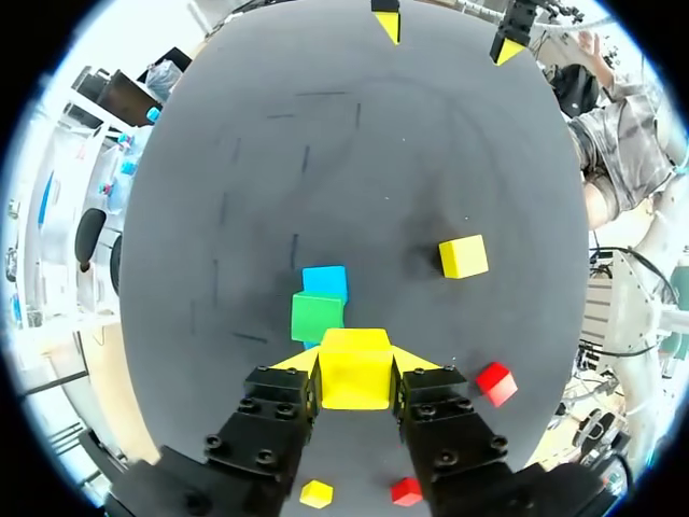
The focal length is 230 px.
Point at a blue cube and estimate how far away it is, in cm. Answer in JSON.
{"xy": [326, 279], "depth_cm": 16.8}
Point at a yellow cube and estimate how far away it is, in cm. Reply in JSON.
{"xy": [463, 255], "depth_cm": 16.3}
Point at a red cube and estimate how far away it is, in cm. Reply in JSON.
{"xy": [496, 382], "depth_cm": 15.9}
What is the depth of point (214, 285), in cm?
19.8
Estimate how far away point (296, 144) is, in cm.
20.1
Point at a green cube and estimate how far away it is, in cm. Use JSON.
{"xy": [317, 311], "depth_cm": 13.9}
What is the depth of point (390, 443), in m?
0.188
